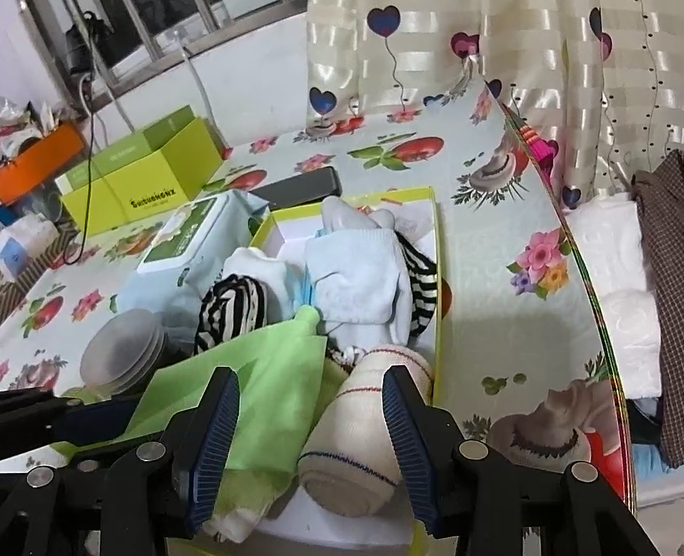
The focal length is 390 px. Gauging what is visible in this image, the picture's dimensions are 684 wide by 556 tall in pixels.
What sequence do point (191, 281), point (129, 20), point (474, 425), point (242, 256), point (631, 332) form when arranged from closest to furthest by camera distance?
point (474, 425), point (242, 256), point (191, 281), point (631, 332), point (129, 20)

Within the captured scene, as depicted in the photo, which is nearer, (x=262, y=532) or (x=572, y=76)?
(x=262, y=532)

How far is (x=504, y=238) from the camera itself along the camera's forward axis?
0.907 ft

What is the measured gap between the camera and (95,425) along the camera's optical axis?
5.46 inches

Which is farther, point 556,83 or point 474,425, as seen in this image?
point 556,83

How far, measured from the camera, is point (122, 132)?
682 mm

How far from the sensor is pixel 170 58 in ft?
1.85

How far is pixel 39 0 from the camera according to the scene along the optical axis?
50.4 centimetres

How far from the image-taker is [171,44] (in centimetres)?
56.9

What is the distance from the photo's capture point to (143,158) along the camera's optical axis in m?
0.49

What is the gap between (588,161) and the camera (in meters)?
0.47

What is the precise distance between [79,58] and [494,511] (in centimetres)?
94.2

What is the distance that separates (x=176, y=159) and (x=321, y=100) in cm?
23.8

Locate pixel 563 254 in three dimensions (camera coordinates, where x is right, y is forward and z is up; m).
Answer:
(0.143, 0.219, 0.015)

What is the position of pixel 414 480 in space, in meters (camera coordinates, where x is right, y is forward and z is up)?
(0.018, 0.083, -0.048)

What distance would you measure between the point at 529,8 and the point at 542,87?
12.2 centimetres

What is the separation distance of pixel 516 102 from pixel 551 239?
0.37 meters
